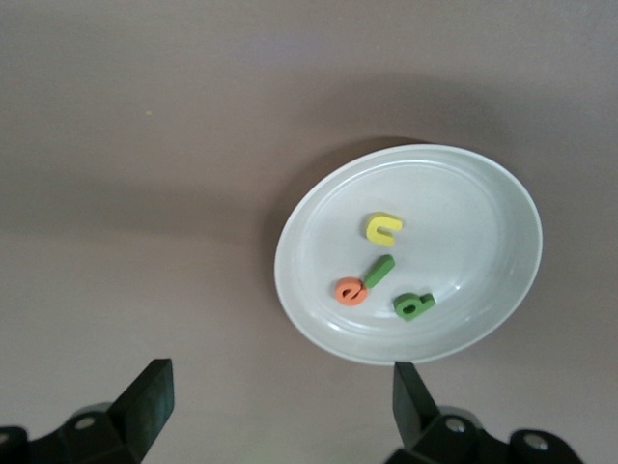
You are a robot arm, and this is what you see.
How far away does the point at (581,90) sit from the point where this was shot (mm)? Digits only. Answer: 239
At which pixel can you see the beige plate, and how far away, in mm? Answer: (473,208), 275mm
Find the real distance, not the image one, between the point at (105,95) and the point at (274,78). [mm] Digits only. Answer: 110
